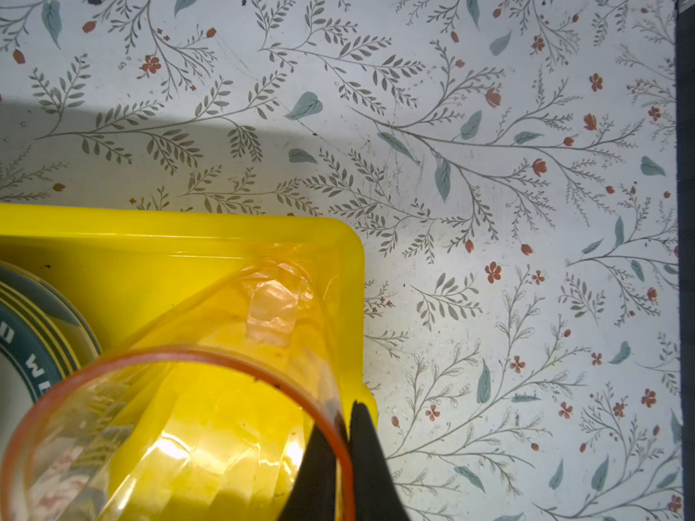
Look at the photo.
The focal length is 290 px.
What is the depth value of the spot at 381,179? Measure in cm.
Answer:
24.6 cm.
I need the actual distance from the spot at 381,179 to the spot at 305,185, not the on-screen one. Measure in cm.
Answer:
6.4 cm.
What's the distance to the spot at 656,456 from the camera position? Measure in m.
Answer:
0.285 m.
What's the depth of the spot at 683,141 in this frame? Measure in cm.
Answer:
33.4 cm.
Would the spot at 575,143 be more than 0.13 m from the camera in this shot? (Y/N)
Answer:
Y.
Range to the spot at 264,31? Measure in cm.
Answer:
23.2 cm.
